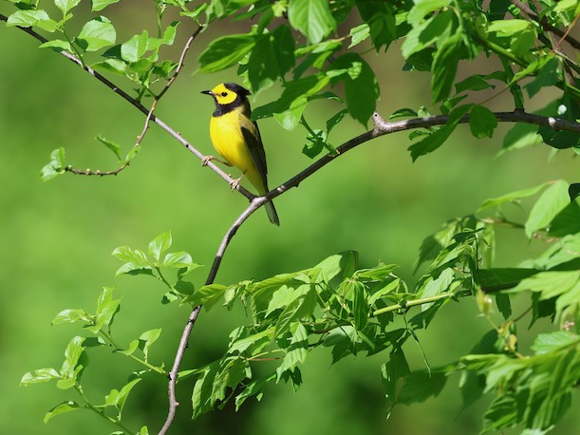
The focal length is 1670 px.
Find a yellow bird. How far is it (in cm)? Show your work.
Position in the image: (240, 138)
Edge pixels: (218, 85), (274, 224)
Size in pixels = sqrt((274 - 218)^2 + (224 - 85)^2) = 150 px
Physical size ≈ 13.0 cm
Depth = focal length * physical size / size in pixels = 1670 * 13.0 / 150 = 144.7 cm
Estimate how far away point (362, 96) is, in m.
0.663
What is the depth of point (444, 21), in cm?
62.6
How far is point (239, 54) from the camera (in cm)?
64.3
